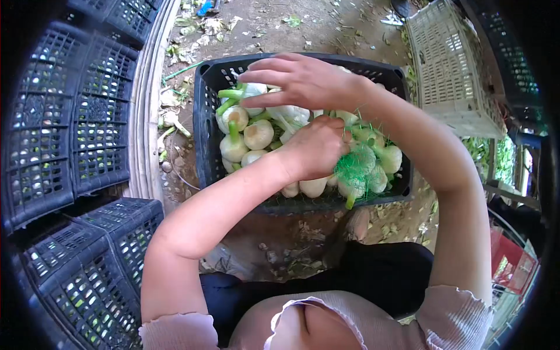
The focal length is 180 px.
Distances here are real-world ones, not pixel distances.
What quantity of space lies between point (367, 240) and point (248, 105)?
0.621 meters

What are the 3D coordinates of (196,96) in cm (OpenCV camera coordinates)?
(-14.7, -15.5, 28.0)

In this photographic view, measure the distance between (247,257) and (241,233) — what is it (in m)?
0.102

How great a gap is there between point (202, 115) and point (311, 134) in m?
0.205

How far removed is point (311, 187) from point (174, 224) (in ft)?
0.752

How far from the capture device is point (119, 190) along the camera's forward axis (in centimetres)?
44.8

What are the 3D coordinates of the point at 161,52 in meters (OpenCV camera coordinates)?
(-0.358, -0.397, 0.362)

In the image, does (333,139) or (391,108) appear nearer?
(391,108)

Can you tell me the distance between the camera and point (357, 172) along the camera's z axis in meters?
0.295

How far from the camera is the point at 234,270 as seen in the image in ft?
1.661

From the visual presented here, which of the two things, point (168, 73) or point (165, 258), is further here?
point (168, 73)

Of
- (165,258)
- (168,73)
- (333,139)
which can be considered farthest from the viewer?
(168,73)

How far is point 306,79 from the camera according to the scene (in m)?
0.193

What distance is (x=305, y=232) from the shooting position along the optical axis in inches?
22.71

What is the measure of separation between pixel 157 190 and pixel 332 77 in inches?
20.93

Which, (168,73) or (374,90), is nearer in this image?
(374,90)

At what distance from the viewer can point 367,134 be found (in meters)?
0.304

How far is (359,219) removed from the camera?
0.526 meters

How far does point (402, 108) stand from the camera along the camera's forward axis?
156 mm

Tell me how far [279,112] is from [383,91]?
15.9 centimetres

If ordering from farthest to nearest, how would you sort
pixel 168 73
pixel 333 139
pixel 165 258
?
1. pixel 168 73
2. pixel 333 139
3. pixel 165 258

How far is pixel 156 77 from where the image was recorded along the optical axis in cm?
37.7

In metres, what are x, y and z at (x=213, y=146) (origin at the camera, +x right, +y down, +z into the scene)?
(-0.132, -0.072, 0.352)
